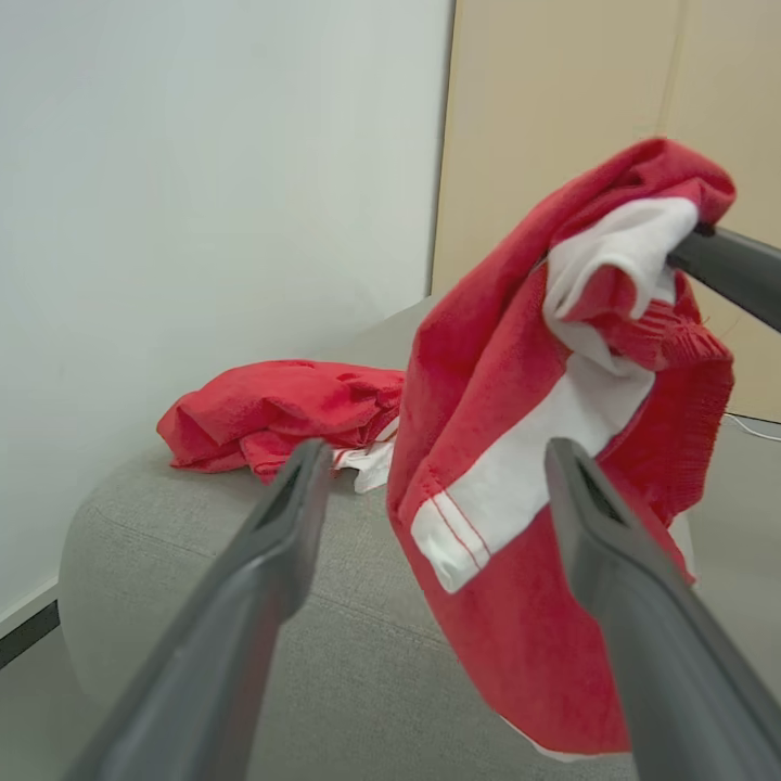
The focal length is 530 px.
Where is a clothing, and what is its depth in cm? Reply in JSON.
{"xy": [566, 348], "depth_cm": 16.3}
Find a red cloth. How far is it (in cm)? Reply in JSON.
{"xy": [277, 402], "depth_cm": 41.8}
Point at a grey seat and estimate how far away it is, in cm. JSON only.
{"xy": [373, 714], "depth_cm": 36.2}
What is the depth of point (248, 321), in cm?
94.2
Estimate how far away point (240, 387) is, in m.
0.436
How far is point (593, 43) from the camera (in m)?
1.274
